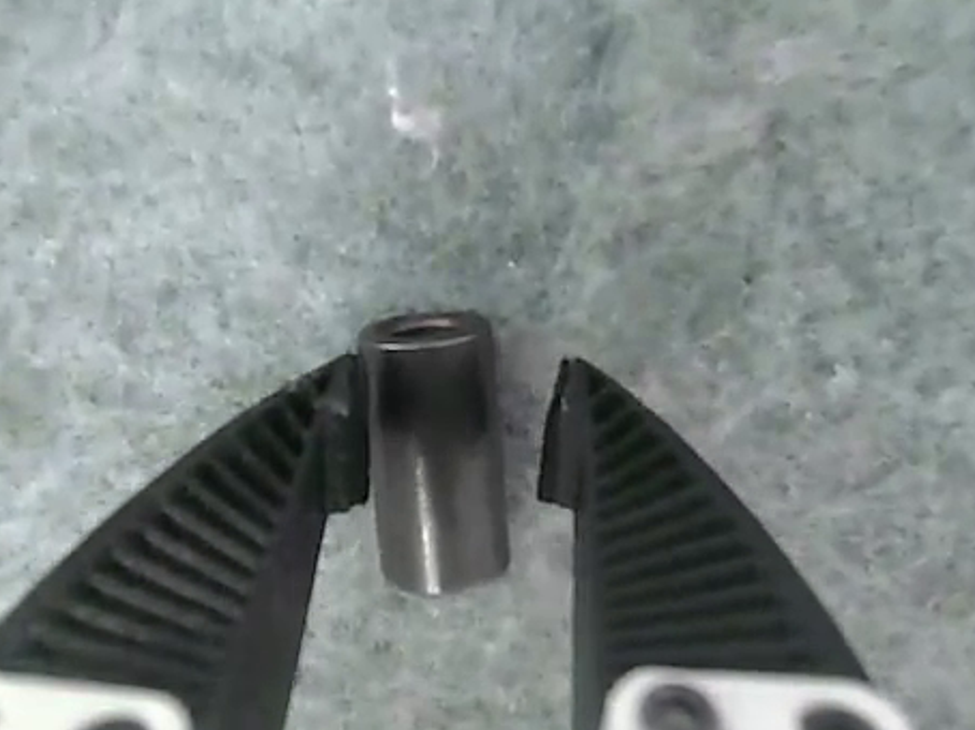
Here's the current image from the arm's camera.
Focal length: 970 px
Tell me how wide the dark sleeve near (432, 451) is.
Approximately 0.7 in.
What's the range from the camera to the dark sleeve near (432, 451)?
Depth: 4.7 in.
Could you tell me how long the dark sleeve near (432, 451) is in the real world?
I make the dark sleeve near (432, 451) about 1.4 in.
